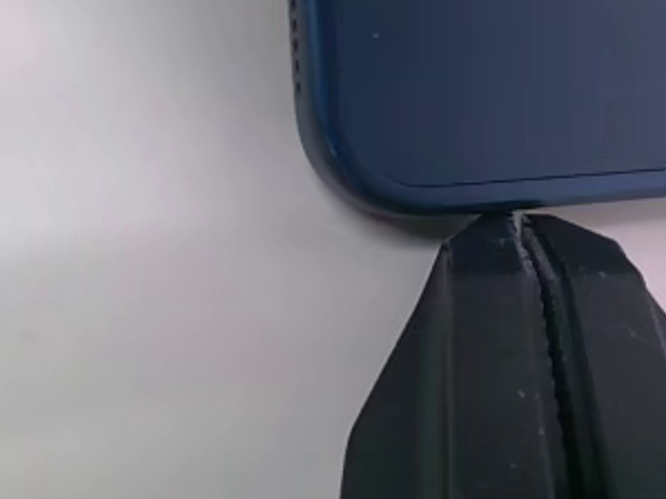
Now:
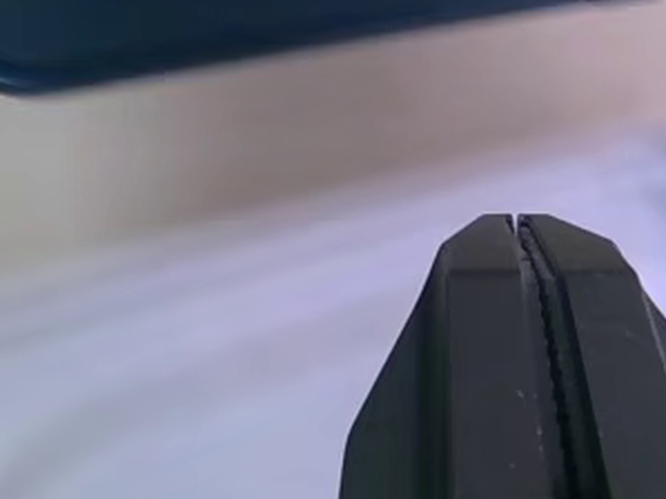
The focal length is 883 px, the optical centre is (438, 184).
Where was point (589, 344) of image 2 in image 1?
on the gripper
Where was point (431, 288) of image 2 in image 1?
on the gripper
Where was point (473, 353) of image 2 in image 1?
on the gripper
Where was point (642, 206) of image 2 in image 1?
out of view
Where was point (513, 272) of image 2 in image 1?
on the gripper
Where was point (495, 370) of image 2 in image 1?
on the gripper
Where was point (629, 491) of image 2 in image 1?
on the gripper
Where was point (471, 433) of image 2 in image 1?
on the gripper
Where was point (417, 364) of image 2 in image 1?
on the gripper
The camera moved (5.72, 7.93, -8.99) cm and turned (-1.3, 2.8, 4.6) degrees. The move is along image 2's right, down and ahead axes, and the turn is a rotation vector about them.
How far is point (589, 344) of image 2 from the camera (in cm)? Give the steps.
Match in image 1: it moves with the camera, so can't triangulate
Estimated depth ≈ 6.9 cm
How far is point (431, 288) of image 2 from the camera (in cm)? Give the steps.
Match in image 1: it moves with the camera, so can't triangulate
Estimated depth ≈ 7.8 cm
